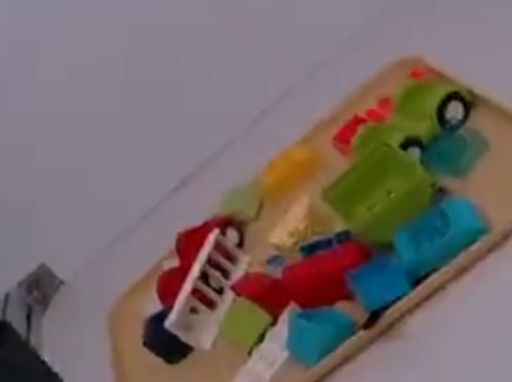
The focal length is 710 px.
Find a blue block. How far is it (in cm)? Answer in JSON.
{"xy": [441, 235], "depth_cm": 44.8}
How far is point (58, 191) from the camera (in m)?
0.785
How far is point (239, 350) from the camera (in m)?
0.540
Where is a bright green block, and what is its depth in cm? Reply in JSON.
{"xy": [245, 325], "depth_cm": 52.2}
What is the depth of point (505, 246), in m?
0.439
